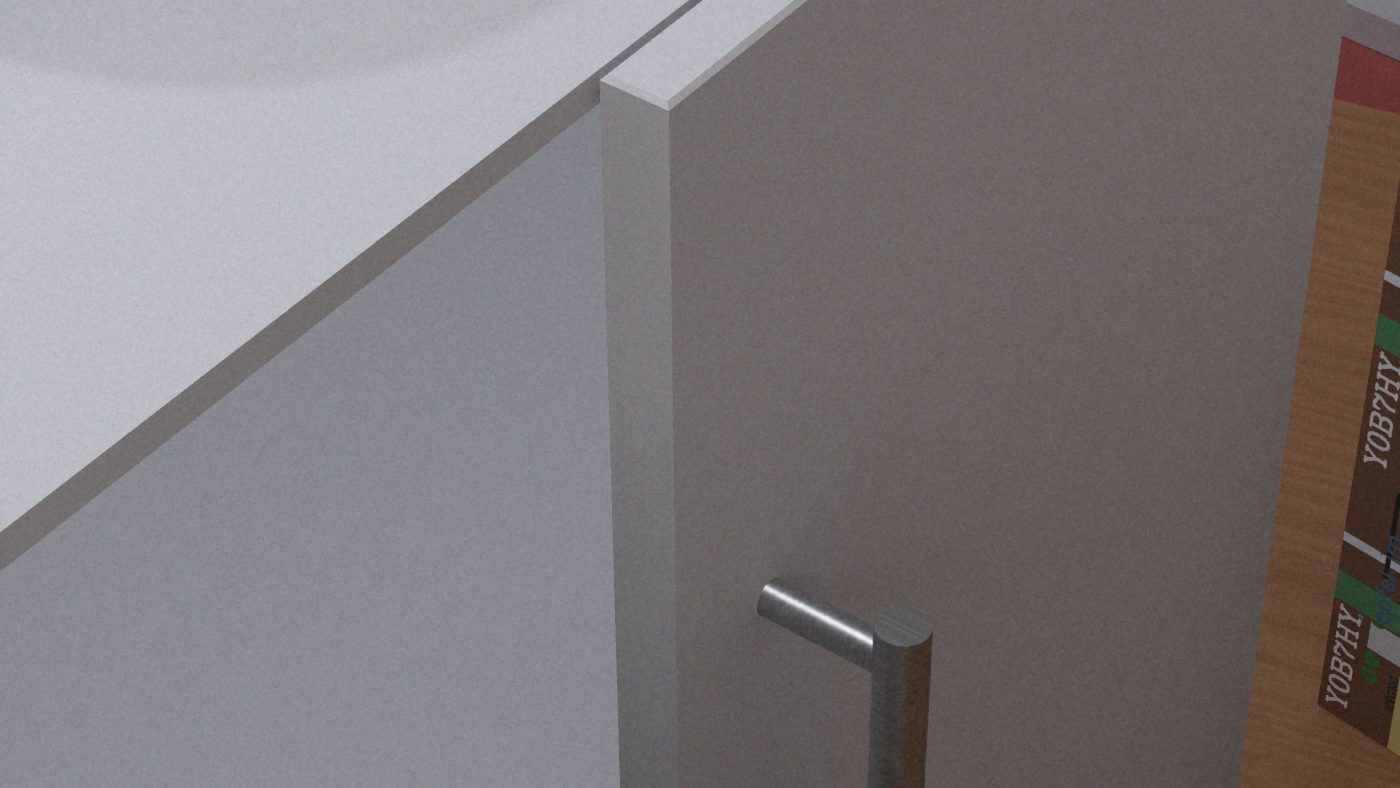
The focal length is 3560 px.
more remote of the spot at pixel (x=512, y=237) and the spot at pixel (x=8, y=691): the spot at pixel (x=512, y=237)
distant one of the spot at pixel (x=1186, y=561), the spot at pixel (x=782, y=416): the spot at pixel (x=1186, y=561)
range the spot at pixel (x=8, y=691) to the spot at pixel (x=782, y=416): 187 mm
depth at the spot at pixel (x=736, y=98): 582 mm
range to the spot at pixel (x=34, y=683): 729 mm
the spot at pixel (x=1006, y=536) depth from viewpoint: 754 mm
